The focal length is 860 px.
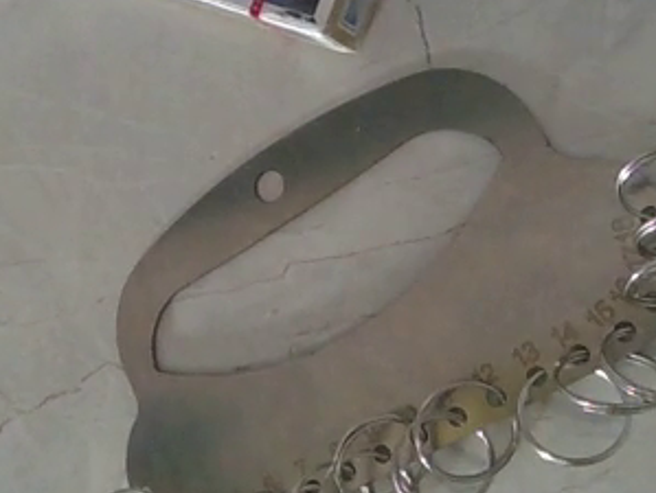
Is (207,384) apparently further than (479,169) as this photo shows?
Yes

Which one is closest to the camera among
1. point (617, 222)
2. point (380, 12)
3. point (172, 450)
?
point (617, 222)

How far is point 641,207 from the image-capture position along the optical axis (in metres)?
0.184

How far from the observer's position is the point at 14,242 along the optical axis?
249 millimetres

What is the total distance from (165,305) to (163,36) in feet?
0.237

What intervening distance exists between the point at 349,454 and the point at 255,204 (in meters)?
0.066

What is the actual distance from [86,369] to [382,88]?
113 mm

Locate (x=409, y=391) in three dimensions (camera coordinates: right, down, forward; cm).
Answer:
(1.9, 3.4, 20.3)

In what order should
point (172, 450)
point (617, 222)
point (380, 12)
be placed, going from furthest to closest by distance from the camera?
point (172, 450)
point (380, 12)
point (617, 222)

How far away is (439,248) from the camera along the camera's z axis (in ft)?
0.657

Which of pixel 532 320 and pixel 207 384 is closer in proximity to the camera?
pixel 532 320

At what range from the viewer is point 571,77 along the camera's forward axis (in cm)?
18.9

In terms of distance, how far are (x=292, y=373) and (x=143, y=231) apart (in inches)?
2.25

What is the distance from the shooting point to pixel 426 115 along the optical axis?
0.661 ft

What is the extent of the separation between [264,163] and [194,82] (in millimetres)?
31

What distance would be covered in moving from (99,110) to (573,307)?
0.136m

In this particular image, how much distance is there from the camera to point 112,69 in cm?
23.5

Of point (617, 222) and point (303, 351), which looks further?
point (303, 351)

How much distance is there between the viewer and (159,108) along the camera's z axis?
0.230 m

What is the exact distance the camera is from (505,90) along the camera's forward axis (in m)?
0.194

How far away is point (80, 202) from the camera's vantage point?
0.239m

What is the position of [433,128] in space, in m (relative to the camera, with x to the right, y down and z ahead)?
(0.024, -0.027, 0.201)

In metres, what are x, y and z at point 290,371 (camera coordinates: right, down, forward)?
(-0.009, 0.031, 0.214)
